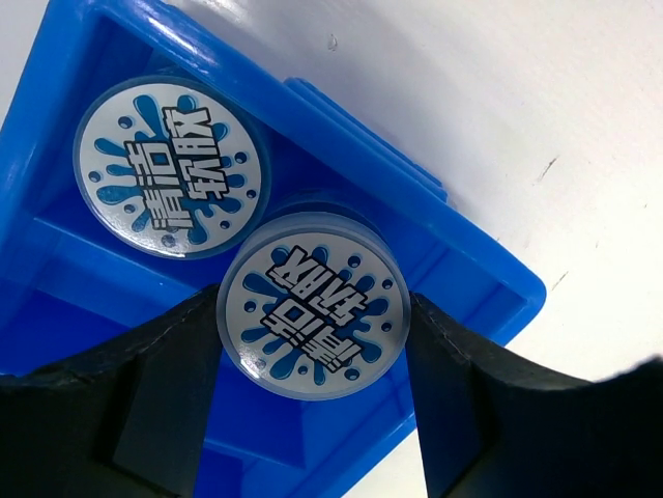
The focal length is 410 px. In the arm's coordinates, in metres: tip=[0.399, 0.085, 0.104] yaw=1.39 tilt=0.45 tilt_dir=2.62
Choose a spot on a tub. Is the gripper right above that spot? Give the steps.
Tub: at (313, 316)
Going straight down, the gripper lands at: (315, 298)
Error right in the picture ≈ -0.003 m
Error up in the picture ≈ 0.006 m (measured parallel to the ground, though from here the point appears below the landing spot)
Picture right, in the arm's axes = (cos(yaw), sin(yaw)) = (cos(1.39), sin(1.39)) = (0.180, 0.984)
Picture up, in the arm's axes = (-sin(yaw), cos(yaw)) = (-0.984, 0.180)
Move = error right × picture right + error up × picture up = -0.003 × (0.180, 0.984) + 0.006 × (-0.984, 0.180) = (-0.006, -0.002) m
New position = tip + move = (0.399, 0.085) + (-0.006, -0.002) = (0.393, 0.083) m
Distance to move = √((-0.006)² + (-0.002)²) = 0.006 m
Lined up (within 0.02 m)? 0.006 < 0.02, so yes
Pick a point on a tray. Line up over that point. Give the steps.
Tray: at (477, 281)
Going straight down, the gripper lands at: (315, 298)
Error right in the picture ≈ 0.081 m
Error up in the picture ≈ -0.018 m (measured parallel to the ground, though from here the point appears above the landing spot)
Picture right, in the arm's axes = (cos(yaw), sin(yaw)) = (cos(1.39), sin(1.39)) = (0.180, 0.984)
Picture up, in the arm's axes = (-sin(yaw), cos(yaw)) = (-0.984, 0.180)
Move = error right × picture right + error up × picture up = 0.081 × (0.180, 0.984) + (-0.018) × (-0.984, 0.180) = (0.032, 0.076) m
New position = tip + move = (0.399, 0.085) + (0.032, 0.076) = (0.431, 0.161) m
Distance to move = √(0.032² + 0.076²) = 0.082 m
Lined up to begin with (within 0.02 m)? 0.082 ≥ 0.02, so no
